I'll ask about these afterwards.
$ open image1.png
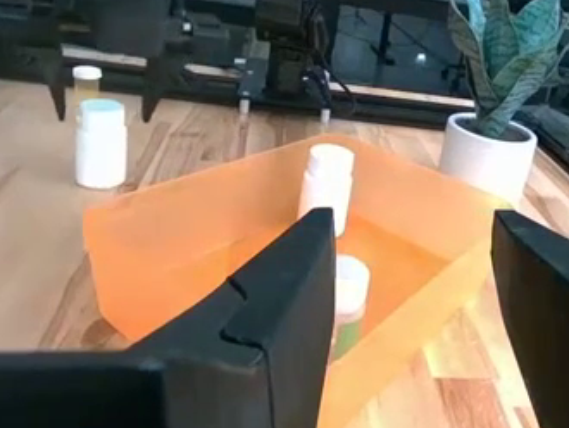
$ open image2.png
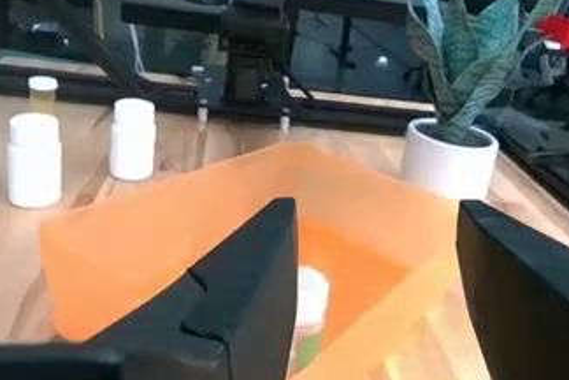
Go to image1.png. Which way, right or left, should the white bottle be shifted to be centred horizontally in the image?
right
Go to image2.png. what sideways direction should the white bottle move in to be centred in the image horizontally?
right
